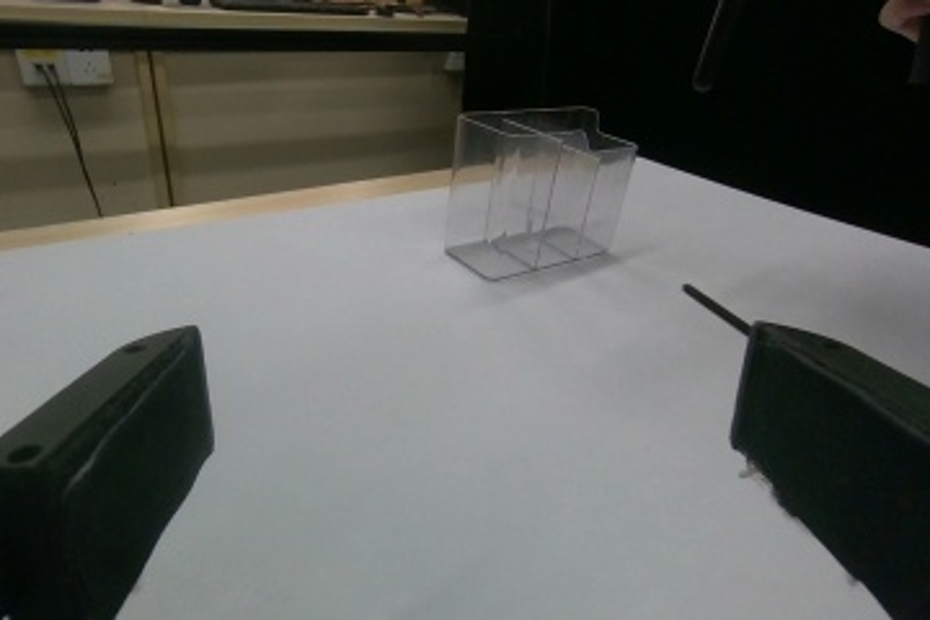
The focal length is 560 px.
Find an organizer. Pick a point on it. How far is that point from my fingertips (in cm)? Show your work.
Where the fingertips would meet: pixel (464, 348), depth ~ 11.4 cm
Organizer: pixel (543, 169), depth ~ 35.8 cm
Forward = object depth - fingertip depth = 35.8 - 11.4 = 24.4 cm
Right of the fingertips ~ 7.1 cm
Down from the fingertips ~ -9.8 cm
Distance = sqrt(forward**2 + right**2 + down**2) = sqrt(24.4**2 + 7.1**2 + (-9.8)**2) = 27.2 cm
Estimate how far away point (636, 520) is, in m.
0.22
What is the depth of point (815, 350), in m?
0.08
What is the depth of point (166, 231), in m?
0.41
